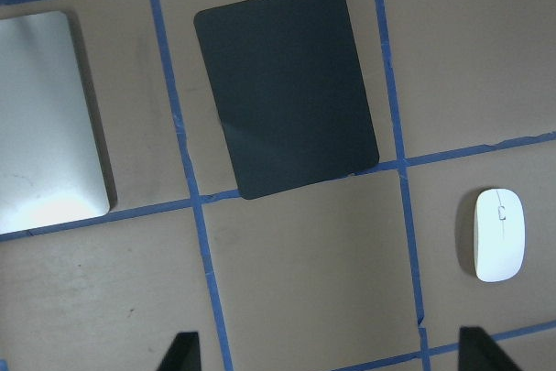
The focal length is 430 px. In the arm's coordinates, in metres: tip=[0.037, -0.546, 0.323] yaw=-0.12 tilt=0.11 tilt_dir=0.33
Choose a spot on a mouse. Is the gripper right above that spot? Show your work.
Mouse: at (499, 221)
Spot straight below the gripper: (278, 217)
Error right in the picture ≈ 0.254 m
Error up in the picture ≈ -0.010 m
Picture right, in the arm's axes = (cos(yaw), sin(yaw)) = (cos(-0.12), sin(-0.12)) = (0.993, -0.120)
Picture up, in the arm's axes = (-sin(yaw), cos(yaw)) = (0.120, 0.993)
Move = error right × picture right + error up × picture up = 0.254 × (0.993, -0.120) + (-0.010) × (0.120, 0.993) = (0.251, -0.040) m
Target = tip + move = (0.037, -0.546) + (0.251, -0.040) = (0.288, -0.586) m
Distance to move = √(0.251² + (-0.040)²) = 0.254 m
Lined up (within 0.02 m)? 0.254 ≥ 0.02, so no
